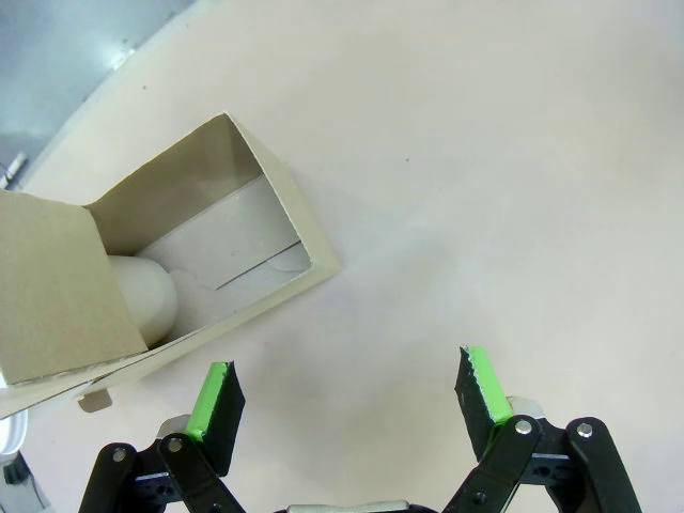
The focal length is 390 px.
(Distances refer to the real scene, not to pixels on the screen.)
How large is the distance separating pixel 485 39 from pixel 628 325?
22.8 cm

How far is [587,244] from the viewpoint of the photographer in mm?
220

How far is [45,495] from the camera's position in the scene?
266 millimetres

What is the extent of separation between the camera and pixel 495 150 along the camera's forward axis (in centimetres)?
23.4

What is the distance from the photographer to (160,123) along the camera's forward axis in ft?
0.888

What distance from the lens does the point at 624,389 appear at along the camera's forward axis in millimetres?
207

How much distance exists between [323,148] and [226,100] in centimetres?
8.7

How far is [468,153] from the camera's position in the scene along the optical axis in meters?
0.236

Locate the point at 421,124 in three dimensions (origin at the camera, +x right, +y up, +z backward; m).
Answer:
(0.053, 0.091, -0.242)

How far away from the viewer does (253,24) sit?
26.7 centimetres

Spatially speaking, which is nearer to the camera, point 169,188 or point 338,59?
point 169,188

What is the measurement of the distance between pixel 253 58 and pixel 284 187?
0.453ft

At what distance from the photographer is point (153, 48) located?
11.06 inches

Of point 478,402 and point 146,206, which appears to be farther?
point 146,206

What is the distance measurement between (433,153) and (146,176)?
172mm

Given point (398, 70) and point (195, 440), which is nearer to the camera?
point (195, 440)

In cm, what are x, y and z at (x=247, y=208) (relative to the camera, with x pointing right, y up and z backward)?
(-6.3, 3.6, -25.3)
